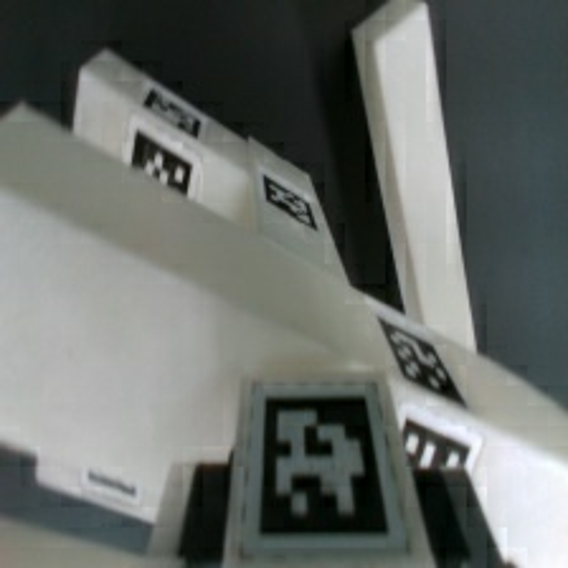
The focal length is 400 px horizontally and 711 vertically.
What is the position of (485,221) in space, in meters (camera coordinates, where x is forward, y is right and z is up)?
(0.207, 0.102, 0.017)

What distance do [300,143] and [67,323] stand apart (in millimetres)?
116

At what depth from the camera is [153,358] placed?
3.76 inches

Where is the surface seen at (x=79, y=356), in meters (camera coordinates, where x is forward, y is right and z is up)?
(0.093, -0.048, -0.010)

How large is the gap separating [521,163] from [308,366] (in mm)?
158

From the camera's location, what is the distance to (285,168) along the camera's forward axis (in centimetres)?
17.7

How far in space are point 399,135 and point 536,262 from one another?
112mm

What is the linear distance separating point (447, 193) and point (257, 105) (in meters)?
0.084

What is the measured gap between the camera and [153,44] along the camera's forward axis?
0.542ft

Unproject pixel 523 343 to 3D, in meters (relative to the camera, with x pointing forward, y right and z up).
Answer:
(0.228, 0.133, -0.020)

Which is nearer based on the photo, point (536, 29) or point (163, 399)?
point (163, 399)

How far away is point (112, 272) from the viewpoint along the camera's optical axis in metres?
0.090

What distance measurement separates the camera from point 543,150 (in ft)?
0.665

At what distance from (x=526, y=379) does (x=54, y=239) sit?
0.794 ft

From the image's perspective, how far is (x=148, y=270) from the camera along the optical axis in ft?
0.297

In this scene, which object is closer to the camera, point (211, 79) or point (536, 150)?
point (211, 79)

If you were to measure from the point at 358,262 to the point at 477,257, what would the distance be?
65 mm

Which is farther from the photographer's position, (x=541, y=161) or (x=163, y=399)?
(x=541, y=161)

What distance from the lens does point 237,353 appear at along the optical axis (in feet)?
0.321

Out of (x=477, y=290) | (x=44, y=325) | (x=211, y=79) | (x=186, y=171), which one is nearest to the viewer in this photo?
(x=44, y=325)

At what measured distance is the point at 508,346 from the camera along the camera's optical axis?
0.743ft

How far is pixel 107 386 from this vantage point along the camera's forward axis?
95 millimetres

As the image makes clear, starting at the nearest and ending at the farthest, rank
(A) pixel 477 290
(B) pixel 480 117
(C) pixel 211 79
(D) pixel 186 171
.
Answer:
(D) pixel 186 171
(C) pixel 211 79
(B) pixel 480 117
(A) pixel 477 290
